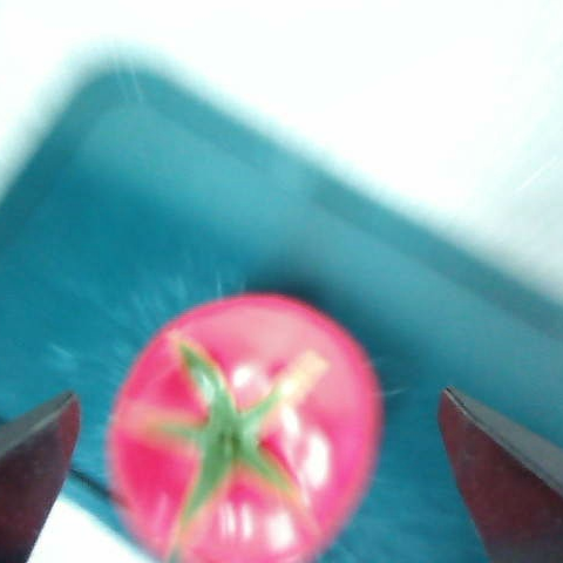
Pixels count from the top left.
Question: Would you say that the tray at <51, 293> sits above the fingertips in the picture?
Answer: Yes

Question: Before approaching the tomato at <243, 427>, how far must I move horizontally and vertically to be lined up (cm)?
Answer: Left: 0.5 cm and down: 1.4 cm

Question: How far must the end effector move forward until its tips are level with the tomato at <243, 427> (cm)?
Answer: 1.1 cm

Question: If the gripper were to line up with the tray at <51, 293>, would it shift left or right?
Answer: Left

